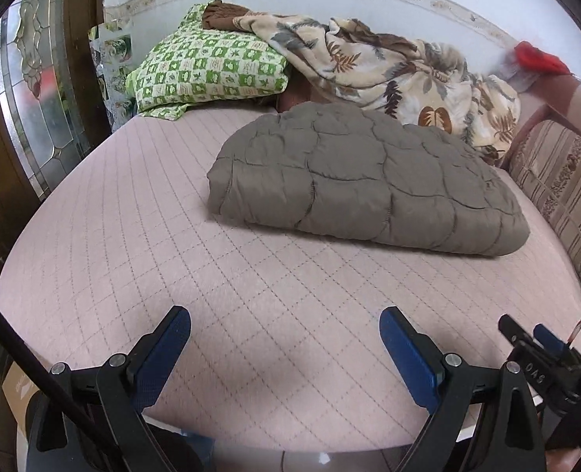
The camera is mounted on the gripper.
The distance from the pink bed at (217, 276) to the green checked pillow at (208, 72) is 0.564 m.
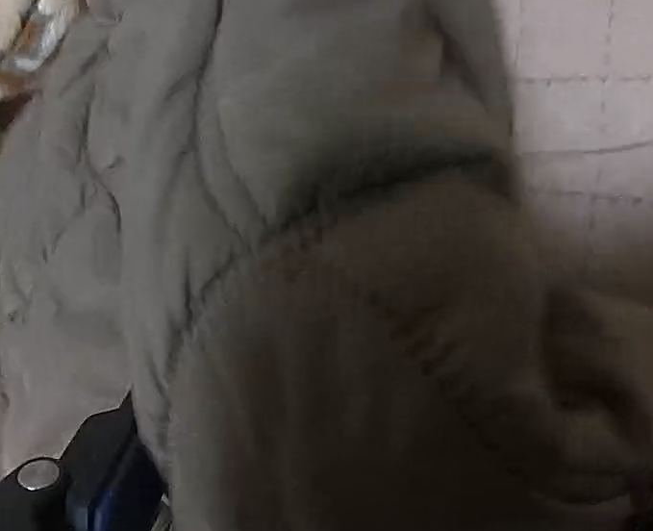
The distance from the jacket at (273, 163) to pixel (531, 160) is 0.111 m.
